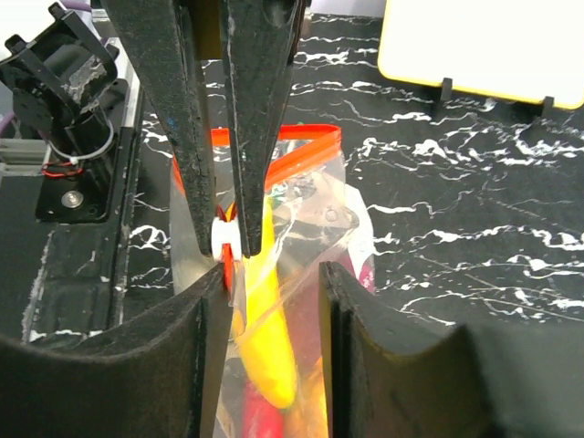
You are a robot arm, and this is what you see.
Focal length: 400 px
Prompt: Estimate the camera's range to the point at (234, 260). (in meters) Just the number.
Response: 0.131

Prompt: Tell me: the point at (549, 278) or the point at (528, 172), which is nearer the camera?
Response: point at (549, 278)

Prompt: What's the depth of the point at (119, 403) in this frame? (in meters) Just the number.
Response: 0.054

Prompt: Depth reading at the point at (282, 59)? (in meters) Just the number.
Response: 0.104

